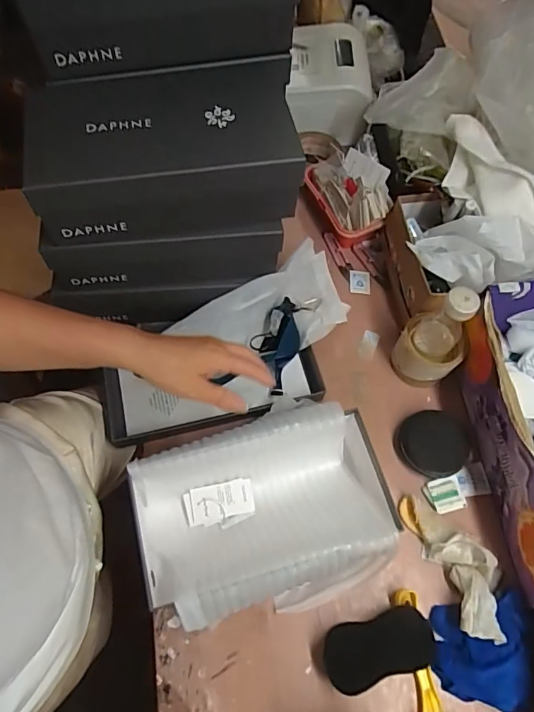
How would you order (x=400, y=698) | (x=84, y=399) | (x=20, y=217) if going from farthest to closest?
(x=20, y=217)
(x=84, y=399)
(x=400, y=698)

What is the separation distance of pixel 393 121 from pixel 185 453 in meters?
0.601

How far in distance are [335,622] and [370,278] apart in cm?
52.0

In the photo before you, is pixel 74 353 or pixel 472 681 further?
pixel 472 681

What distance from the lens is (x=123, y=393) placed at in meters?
0.679

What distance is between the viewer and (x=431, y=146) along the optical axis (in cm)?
72.7

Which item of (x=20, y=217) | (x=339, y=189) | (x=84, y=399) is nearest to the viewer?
(x=84, y=399)

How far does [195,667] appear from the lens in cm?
55.6

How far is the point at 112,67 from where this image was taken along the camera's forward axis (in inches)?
21.04

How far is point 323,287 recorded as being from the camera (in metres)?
0.713

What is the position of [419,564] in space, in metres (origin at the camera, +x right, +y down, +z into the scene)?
(0.197, 0.270, 0.613)

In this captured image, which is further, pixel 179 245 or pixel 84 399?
pixel 84 399

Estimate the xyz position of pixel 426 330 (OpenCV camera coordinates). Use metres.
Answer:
(0.235, -0.037, 0.694)

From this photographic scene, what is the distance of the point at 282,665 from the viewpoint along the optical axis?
0.566 metres

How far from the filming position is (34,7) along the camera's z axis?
0.474 m

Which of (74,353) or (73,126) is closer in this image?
(74,353)

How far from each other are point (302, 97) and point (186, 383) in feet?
1.999

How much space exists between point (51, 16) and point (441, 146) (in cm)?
55.4

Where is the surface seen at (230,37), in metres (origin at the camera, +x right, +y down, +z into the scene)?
(-0.042, -0.367, 0.545)

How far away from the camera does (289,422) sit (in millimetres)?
589

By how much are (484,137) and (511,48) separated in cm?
12.5

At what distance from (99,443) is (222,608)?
271 mm

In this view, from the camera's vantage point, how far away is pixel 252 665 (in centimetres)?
56.5
